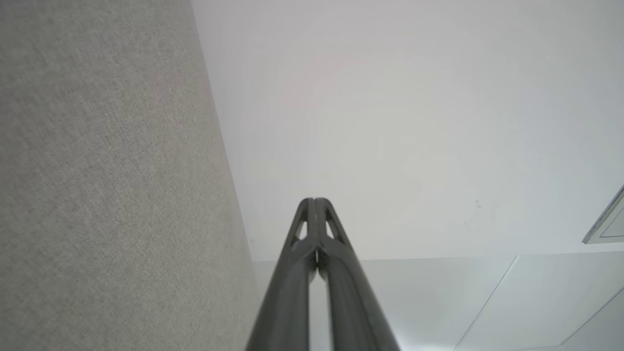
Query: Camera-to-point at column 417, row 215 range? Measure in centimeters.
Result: 70.8cm
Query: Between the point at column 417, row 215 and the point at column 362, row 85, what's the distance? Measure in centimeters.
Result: 39.6cm
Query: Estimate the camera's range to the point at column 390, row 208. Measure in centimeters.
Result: 70.3cm
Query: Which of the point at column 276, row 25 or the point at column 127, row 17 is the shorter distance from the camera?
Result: the point at column 127, row 17
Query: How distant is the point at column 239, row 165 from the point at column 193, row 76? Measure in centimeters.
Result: 36.9cm
